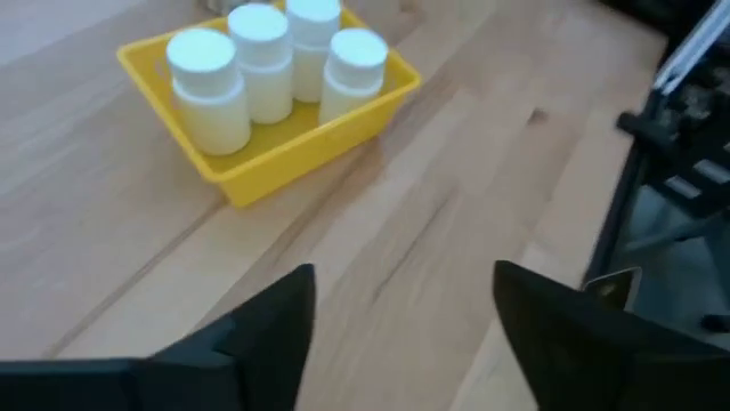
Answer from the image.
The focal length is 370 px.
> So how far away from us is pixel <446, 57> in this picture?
13.9 inches
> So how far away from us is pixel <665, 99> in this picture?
15.5 inches
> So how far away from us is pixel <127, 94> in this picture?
10.5 inches
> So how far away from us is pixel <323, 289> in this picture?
8.8 inches
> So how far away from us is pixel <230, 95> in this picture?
8.5 inches
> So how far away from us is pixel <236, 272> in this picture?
8.6 inches
